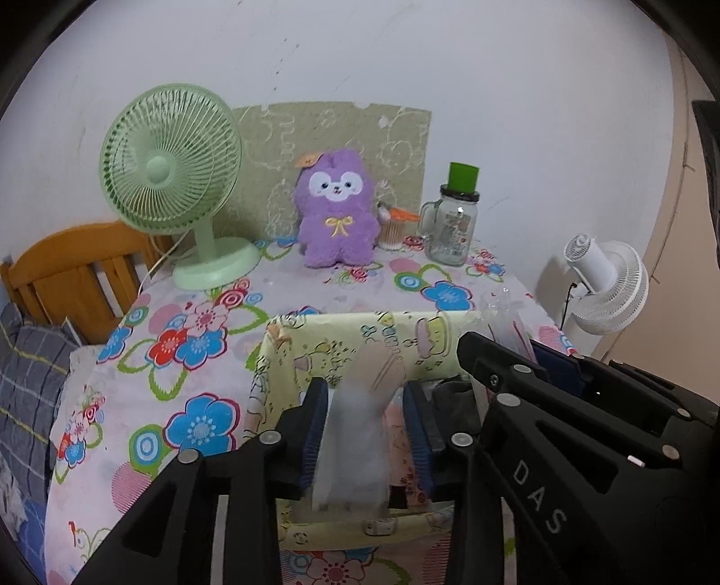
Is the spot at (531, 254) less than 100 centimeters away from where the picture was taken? Yep
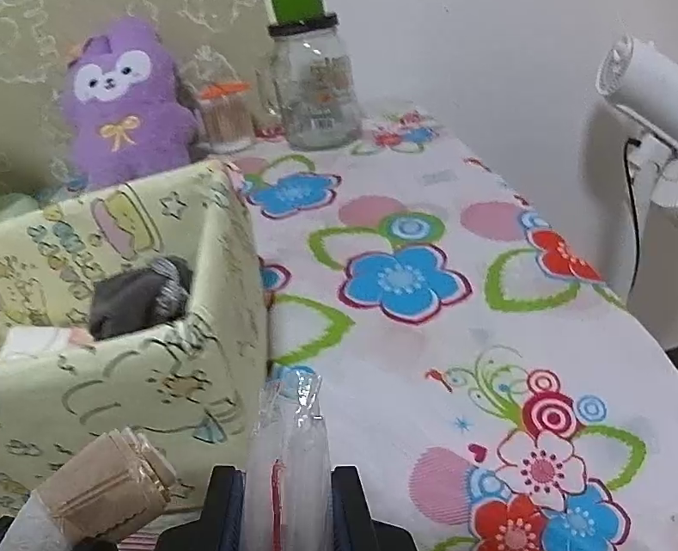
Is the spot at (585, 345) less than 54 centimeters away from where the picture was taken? Yep
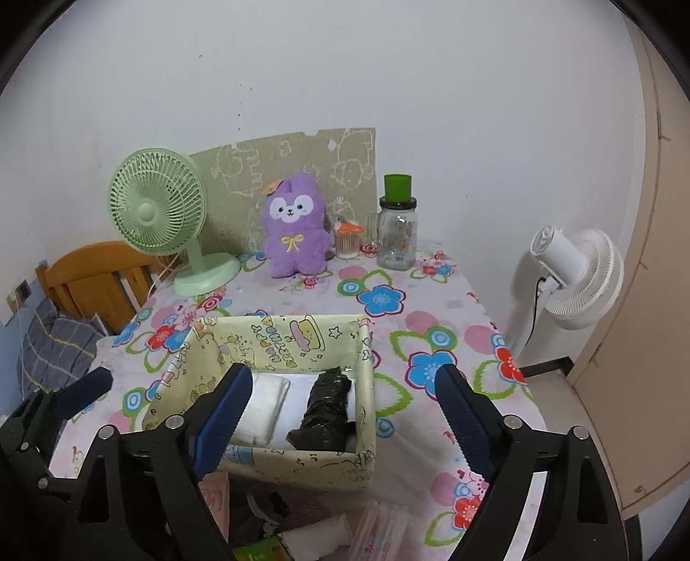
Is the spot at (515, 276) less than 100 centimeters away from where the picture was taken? Yep
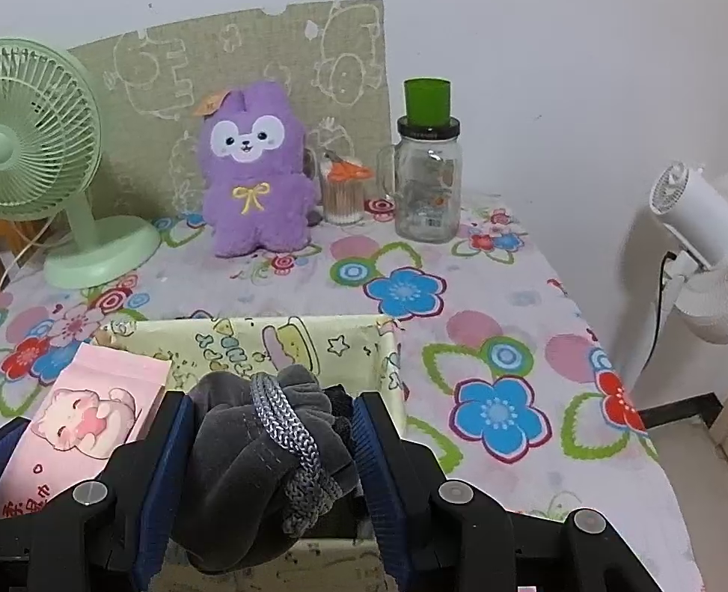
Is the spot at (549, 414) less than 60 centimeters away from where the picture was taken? Yep
